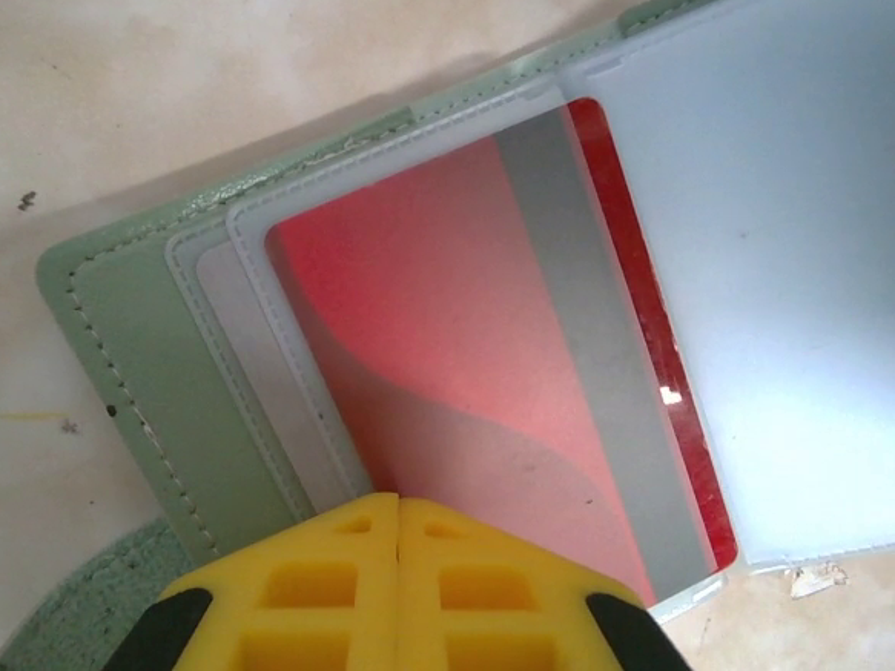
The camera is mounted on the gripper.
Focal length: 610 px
### wrist view, how much up or down to line the jaws with the grey-green card holder located at column 143, row 380? (Unit: centimeters) Return JSON. Positive means up.
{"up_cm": 2.6}

### the move, not forward, that aims the claw at the red credit card located at column 481, row 333? (Unit: centimeters) Return JSON. Count right and up as positive.
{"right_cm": 1.2, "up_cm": 2.8}

### to reach the grey-green card holder located at column 143, row 380 do the jaws go right? Return JSON.
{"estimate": false}

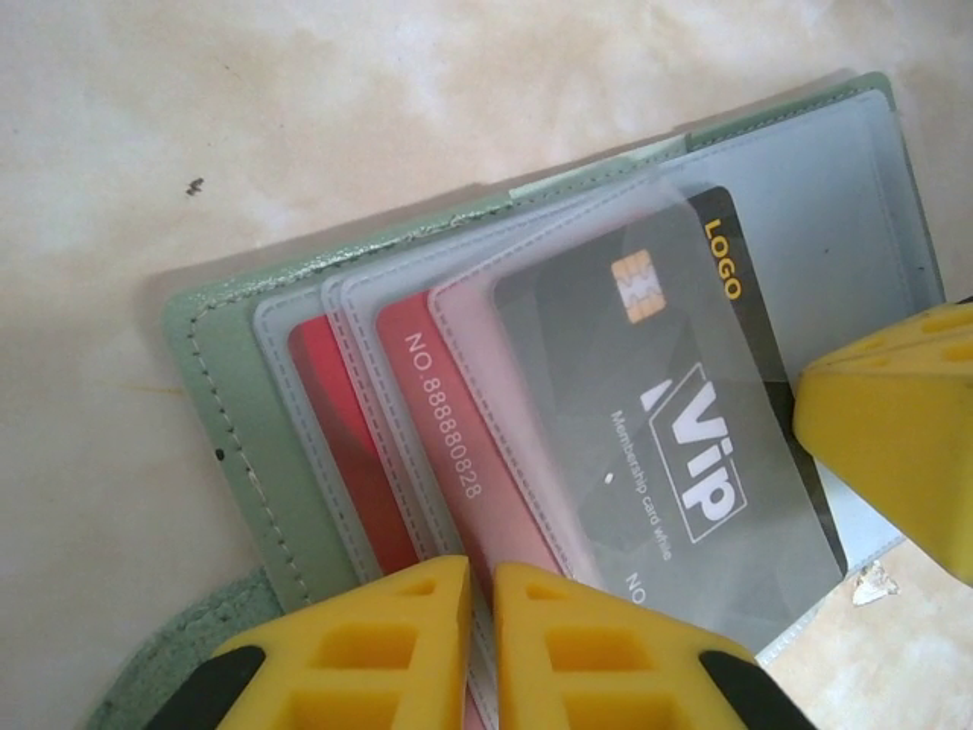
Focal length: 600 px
### wrist view, how much up or down to line the jaws with the credit cards located at column 420, row 441? (Unit: centimeters) Return JSON. Positive means up.
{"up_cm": 2.2}

